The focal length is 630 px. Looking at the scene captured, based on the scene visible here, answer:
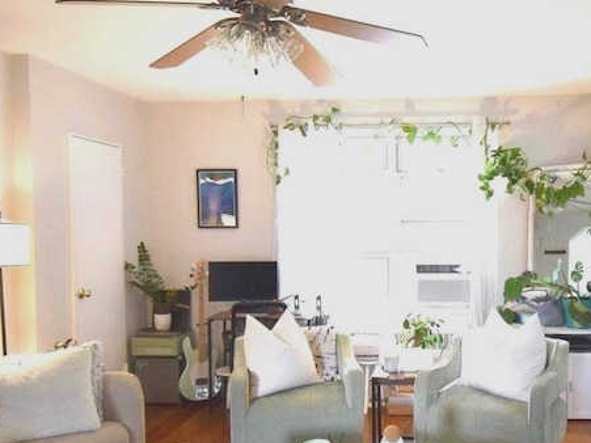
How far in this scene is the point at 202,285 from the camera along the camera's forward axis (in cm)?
530

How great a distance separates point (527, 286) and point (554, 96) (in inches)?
61.9

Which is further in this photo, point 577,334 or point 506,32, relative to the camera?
point 577,334

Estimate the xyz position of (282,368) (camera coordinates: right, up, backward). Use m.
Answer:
(-0.06, -0.85, -3.56)

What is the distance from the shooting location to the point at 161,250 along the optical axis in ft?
18.3

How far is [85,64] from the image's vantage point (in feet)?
14.4

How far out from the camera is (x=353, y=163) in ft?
17.1

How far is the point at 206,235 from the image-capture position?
548 centimetres

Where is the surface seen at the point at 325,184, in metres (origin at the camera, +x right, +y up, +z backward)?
(0.28, 0.30, -5.25)

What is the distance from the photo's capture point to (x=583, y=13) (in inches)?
118

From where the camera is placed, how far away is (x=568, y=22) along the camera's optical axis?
10.3 feet

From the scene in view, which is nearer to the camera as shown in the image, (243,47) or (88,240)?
(243,47)

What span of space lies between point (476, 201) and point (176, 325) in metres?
2.68

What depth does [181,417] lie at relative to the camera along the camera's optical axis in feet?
15.7

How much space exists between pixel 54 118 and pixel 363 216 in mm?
2325

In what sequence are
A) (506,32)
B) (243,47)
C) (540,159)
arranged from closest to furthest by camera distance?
(243,47) < (506,32) < (540,159)

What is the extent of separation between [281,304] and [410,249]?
1.16 m

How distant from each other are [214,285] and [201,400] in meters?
0.93

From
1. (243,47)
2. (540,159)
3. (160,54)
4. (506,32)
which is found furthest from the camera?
(540,159)

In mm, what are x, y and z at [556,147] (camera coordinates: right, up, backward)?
(2105, 595, -4836)

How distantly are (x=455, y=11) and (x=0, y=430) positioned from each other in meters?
2.86

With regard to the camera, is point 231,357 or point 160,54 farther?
point 231,357

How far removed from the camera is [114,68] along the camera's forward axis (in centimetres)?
448
